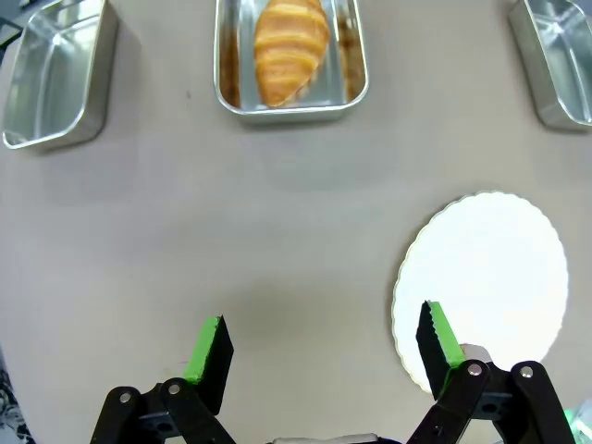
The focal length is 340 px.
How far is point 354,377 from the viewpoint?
1.012 ft

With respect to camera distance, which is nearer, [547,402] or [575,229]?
[547,402]

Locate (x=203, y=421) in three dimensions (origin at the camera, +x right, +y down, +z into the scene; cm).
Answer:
(-2.6, 5.4, 8.1)

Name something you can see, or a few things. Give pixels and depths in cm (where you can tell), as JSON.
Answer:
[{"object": "container", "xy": [291, 106]}, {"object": "golden-brown croissant", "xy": [289, 47], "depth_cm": 27.0}]

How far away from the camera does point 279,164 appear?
0.310 m

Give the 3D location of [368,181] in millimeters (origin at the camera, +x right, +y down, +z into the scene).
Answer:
(69, -43, 310)

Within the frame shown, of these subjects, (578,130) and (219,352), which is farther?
(578,130)

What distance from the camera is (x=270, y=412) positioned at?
1.010 feet

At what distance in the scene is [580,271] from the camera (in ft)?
1.017

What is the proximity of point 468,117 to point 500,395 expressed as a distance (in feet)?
1.030

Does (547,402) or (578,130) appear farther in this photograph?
(578,130)

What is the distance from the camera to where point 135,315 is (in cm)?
30.8

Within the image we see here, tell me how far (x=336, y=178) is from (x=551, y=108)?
0.854 feet

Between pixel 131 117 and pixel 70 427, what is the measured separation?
1.290ft

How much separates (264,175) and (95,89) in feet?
0.644

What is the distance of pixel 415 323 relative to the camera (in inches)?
11.75

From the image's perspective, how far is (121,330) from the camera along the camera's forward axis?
30.7 cm

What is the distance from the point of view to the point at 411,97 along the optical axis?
1.022 ft
